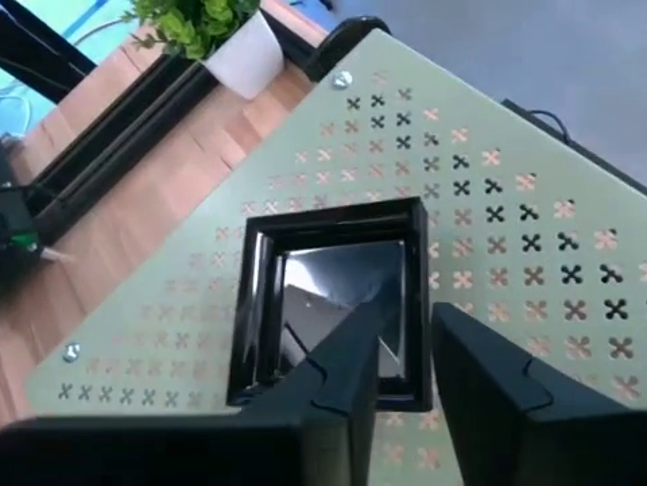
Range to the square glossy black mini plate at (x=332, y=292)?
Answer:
about 14.7 cm
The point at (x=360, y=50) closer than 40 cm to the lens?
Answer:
yes
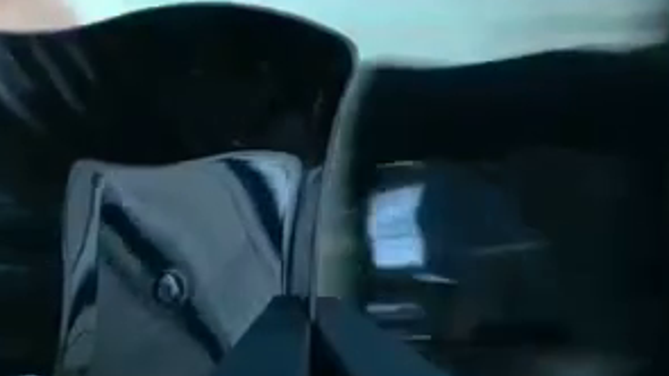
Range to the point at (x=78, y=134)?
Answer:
about 14.1 cm
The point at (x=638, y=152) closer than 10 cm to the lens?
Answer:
no
